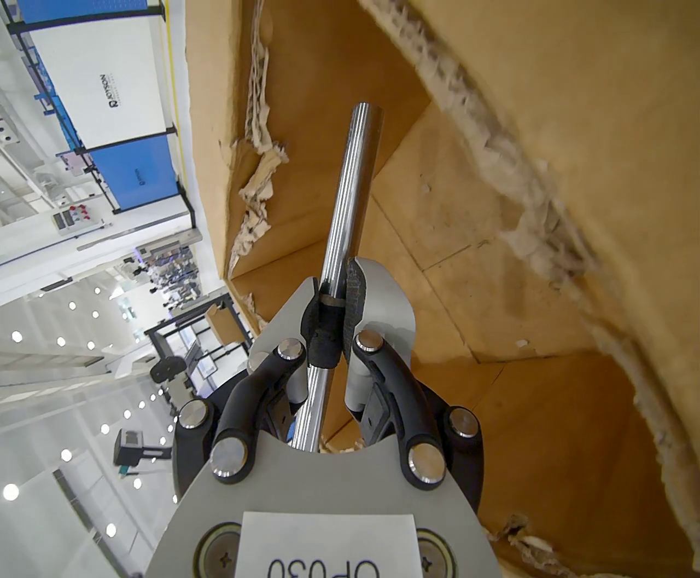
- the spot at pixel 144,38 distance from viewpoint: 2141mm.
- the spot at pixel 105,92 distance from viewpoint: 2352mm.
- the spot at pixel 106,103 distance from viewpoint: 2453mm.
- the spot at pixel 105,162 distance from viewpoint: 3026mm.
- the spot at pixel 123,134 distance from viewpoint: 2871mm.
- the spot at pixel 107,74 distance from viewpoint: 2227mm.
